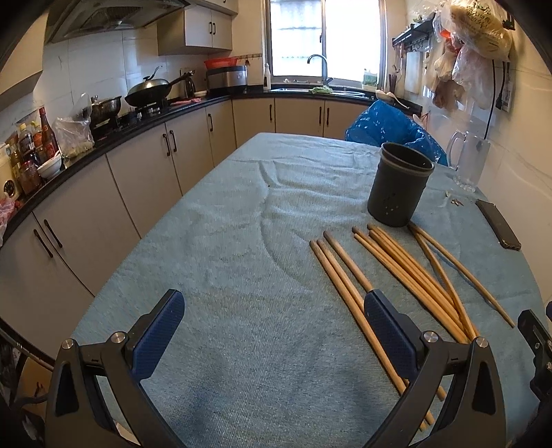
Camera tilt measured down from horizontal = 40°
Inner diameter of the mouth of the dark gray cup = 0.072m
